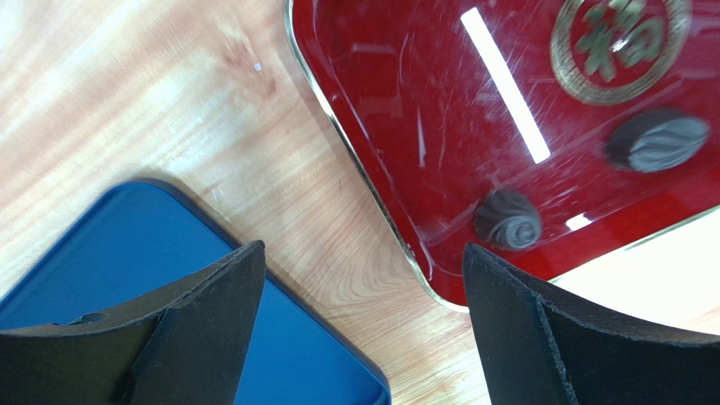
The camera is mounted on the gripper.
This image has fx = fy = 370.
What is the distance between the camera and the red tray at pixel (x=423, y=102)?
158 millimeters
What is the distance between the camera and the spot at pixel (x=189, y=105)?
159 millimeters
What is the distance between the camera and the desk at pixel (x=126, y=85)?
155 millimeters
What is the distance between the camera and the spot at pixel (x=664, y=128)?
151 millimeters
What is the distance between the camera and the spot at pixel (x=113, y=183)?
170 millimeters
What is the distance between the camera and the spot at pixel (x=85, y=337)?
54 millimeters
